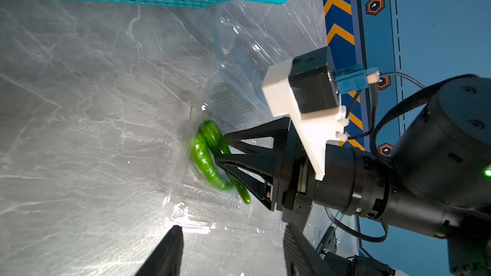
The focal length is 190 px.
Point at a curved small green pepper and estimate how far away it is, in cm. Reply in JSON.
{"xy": [199, 152], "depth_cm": 21.9}
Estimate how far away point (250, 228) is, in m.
0.296
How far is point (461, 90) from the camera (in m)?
0.129
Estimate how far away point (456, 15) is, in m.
0.441
